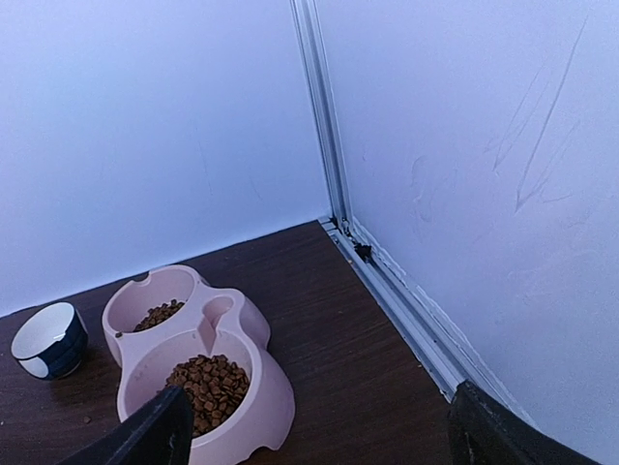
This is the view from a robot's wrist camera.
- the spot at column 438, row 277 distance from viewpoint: 339 mm
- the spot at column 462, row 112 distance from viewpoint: 228 mm
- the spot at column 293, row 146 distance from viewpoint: 539 mm
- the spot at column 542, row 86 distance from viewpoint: 147 mm
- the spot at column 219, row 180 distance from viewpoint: 526 mm
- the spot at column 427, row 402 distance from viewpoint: 235 mm
